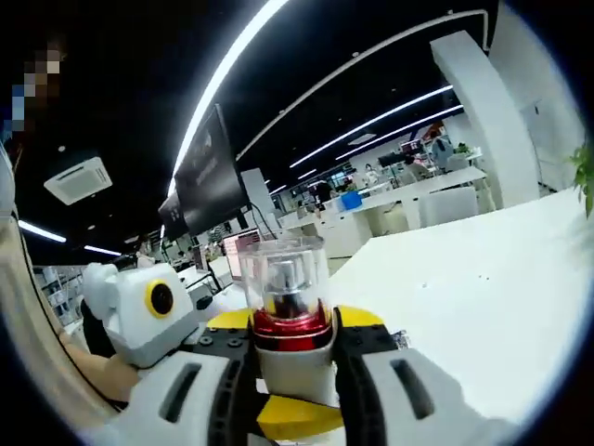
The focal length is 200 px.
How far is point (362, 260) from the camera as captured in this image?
0.96m

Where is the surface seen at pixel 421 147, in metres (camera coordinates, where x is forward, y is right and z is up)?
(3.725, 3.048, 1.807)

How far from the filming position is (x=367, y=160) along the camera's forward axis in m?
4.98

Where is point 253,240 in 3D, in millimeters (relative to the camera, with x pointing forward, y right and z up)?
(712, -153, -66)

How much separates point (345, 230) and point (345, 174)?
8.334 feet

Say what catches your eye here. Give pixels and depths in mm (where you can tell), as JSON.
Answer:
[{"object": "white table", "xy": [483, 279]}, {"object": "packet", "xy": [401, 339], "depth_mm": 359}, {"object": "hanging monitor", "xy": [209, 172], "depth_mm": 607}]

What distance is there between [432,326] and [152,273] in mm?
546

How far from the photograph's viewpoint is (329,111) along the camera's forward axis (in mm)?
3380

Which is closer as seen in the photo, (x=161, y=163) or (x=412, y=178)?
(x=161, y=163)

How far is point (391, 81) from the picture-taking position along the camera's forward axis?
2.52m

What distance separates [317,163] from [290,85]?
306.1 cm

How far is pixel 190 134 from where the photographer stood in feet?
6.68

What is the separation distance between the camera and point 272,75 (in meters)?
1.93

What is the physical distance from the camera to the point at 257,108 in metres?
2.57

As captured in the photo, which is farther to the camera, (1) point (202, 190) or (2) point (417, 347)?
(1) point (202, 190)

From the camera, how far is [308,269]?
85 millimetres

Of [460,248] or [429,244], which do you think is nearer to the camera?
[460,248]

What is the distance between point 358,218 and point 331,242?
614 mm
